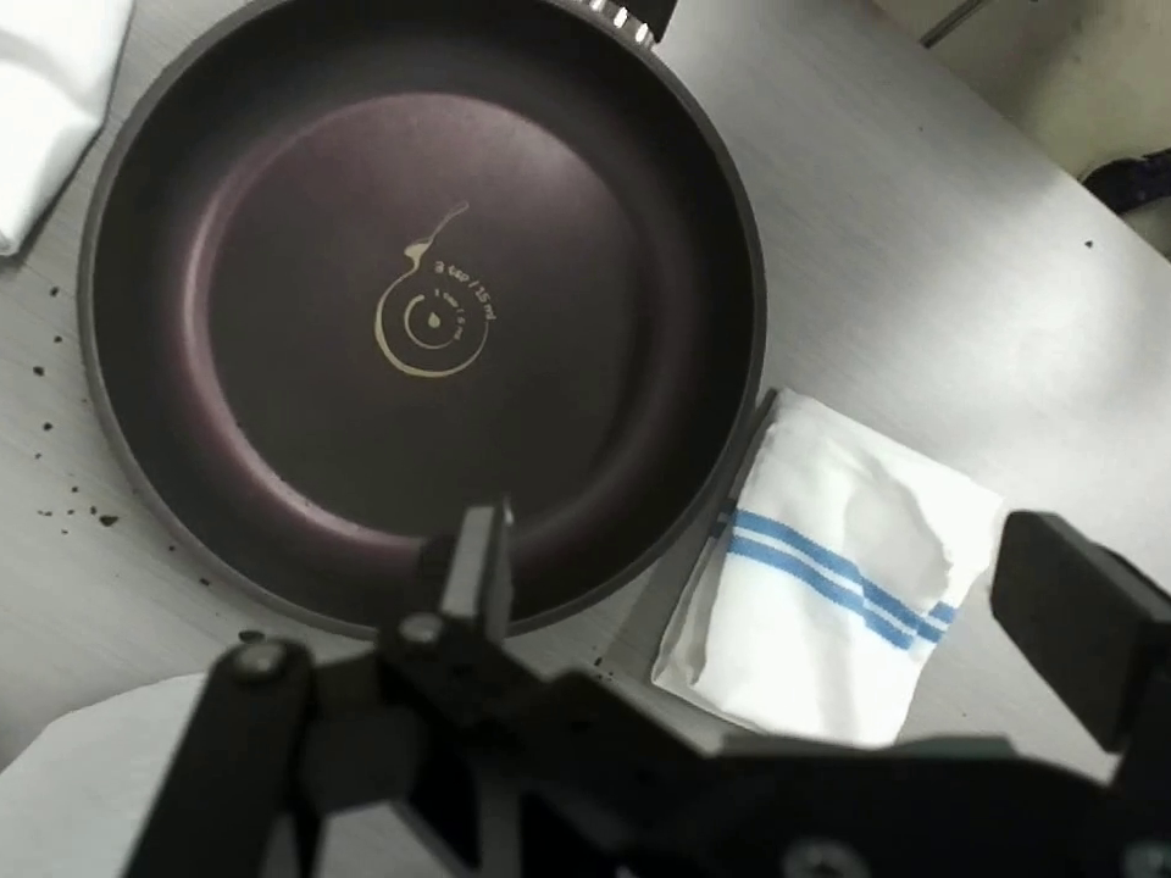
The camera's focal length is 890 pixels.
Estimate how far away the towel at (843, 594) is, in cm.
52.5
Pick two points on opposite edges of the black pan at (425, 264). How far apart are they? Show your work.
Physical size ≈ 31.7 cm
Edge pixels: (82, 316), (764, 316)
Size in pixels = 764 − 82 = 682 px
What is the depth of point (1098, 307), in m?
0.532
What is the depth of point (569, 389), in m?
0.485
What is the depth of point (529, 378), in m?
0.481
